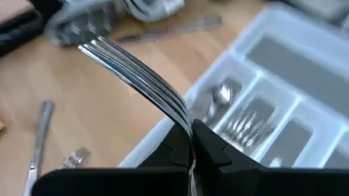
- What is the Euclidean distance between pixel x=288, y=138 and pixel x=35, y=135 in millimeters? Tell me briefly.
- Just about 403 mm.
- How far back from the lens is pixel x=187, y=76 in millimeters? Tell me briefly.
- Maybe 350 mm.
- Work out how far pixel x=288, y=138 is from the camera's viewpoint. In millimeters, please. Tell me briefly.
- It's roughly 284 mm from the lens.
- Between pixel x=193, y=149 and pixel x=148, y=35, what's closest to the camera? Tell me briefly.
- Pixel x=193, y=149 is closer.
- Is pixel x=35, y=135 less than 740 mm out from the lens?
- Yes.
